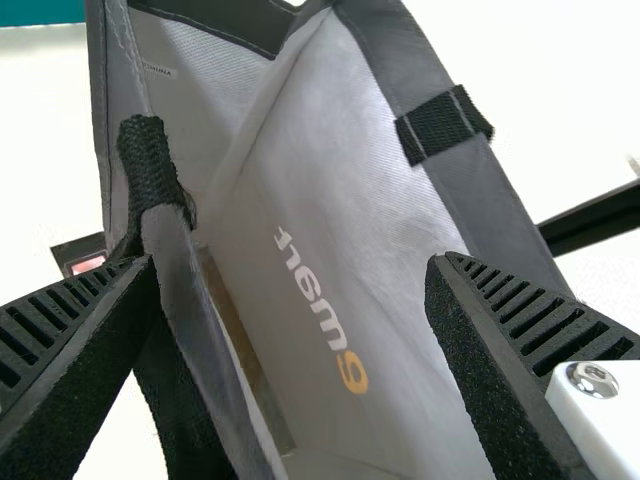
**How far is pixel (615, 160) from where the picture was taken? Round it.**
Roughly 37 centimeters from the viewpoint.

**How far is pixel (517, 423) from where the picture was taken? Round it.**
Roughly 6 centimeters from the viewpoint.

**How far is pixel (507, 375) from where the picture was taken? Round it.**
Roughly 7 centimeters from the viewpoint.

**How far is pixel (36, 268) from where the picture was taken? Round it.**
Roughly 43 centimeters from the viewpoint.

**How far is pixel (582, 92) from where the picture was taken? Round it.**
Roughly 38 centimeters from the viewpoint.

